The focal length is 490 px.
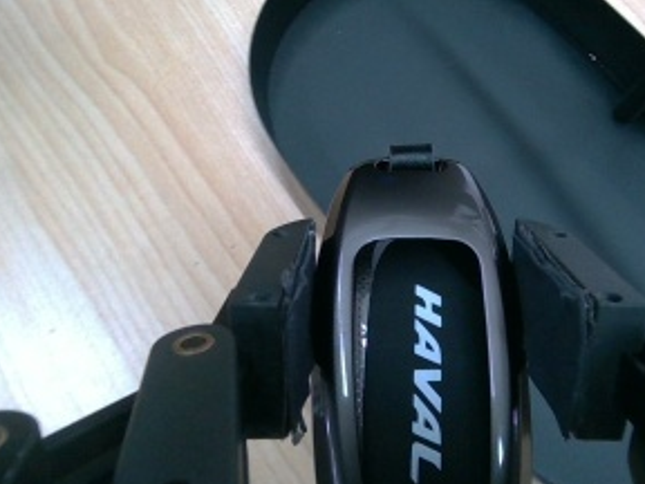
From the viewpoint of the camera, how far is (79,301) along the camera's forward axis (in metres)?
0.24

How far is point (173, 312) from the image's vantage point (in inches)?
8.95

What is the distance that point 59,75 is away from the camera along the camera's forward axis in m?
0.27

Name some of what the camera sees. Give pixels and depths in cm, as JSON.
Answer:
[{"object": "dark oval tray", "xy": [617, 231], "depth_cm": 20.2}, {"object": "black key fob", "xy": [415, 375], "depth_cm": 7.8}]

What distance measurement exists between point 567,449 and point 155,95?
0.25m

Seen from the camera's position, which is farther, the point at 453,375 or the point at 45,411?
the point at 45,411

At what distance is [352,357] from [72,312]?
0.20m

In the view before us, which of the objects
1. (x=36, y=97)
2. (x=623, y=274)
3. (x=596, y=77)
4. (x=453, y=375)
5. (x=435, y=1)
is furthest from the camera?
(x=36, y=97)

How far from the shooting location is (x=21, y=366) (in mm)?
233

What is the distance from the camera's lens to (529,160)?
0.709 feet

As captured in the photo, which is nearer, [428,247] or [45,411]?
[428,247]

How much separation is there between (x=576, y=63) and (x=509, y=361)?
202mm

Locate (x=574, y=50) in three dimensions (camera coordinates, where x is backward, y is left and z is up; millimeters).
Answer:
(-223, -123, 94)

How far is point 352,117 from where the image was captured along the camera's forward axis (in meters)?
0.23

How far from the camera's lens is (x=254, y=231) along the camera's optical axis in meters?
0.23

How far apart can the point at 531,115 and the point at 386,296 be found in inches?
7.02

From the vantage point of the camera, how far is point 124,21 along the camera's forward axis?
26.7cm

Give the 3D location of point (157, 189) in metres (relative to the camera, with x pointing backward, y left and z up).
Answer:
(-0.242, 0.078, 0.025)
